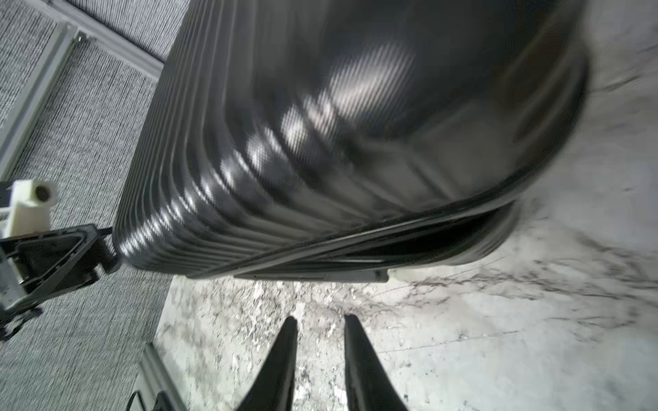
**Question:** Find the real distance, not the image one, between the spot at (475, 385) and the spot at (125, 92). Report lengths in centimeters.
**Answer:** 83.9

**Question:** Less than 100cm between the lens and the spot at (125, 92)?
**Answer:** yes

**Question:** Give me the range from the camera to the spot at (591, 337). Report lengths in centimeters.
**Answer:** 15.0

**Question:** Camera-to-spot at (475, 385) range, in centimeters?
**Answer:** 18.1

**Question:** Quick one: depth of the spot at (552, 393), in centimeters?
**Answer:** 15.5

